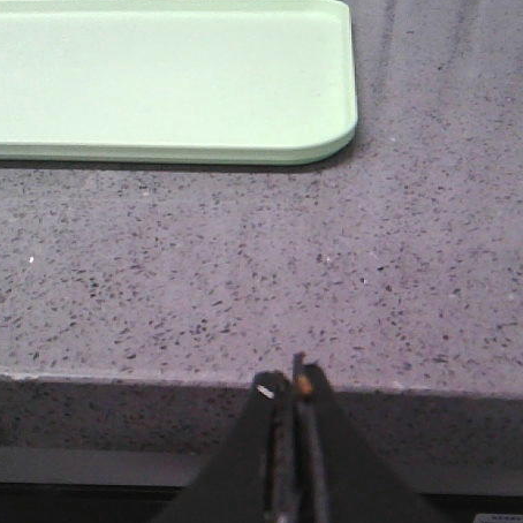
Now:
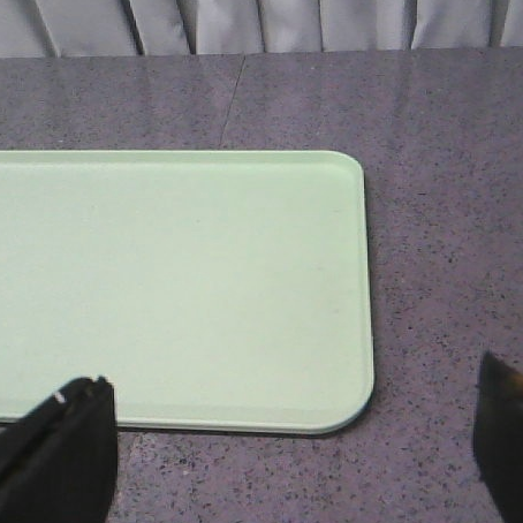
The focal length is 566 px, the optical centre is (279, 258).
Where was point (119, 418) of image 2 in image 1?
[74, 151]
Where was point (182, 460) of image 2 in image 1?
[142, 186]
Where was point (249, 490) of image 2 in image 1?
[216, 205]
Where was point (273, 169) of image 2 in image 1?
[256, 16]
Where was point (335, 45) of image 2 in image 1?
out of view
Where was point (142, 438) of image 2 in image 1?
[98, 173]
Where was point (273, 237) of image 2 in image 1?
[253, 53]
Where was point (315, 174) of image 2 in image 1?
[299, 19]
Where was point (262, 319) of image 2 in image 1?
[238, 100]
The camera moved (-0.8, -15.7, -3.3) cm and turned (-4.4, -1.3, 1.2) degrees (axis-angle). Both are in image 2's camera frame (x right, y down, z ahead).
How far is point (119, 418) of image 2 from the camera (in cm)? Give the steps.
In image 1: (74, 151)
Lens distortion: small
With the camera's turn undone = (74, 151) rotated by (4.4, 1.3, -1.2) degrees = (82, 111)
Parallax in y = 111 - 418 = -307 px
Pixels from centre = 111 - 258 = -147 px
Depth = (focal length * move down - pixels from centre * move ahead) / parallax = (566 * (-15.7) - (-147) * (-3.3)) / (-307) = (-8886.2 - 485.1) / (-307) = -9371.3 / (-307) = 30.5 cm
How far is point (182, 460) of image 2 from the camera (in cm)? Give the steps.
In image 1: (142, 186)
Lens distortion: small
With the camera's turn undone = (142, 186) rotated by (4.4, 1.3, -1.2) degrees = (152, 145)
Parallax in y = 145 - 460 = -315 px
Pixels from centre = 145 - 258 = -113 px
Depth = (focal length * move down - pixels from centre * move ahead) / parallax = (566 * (-15.7) - (-113) * (-3.3)) / (-315) = (-8886.2 - 372.9) / (-315) = -9259.1 / (-315) = 29.4 cm
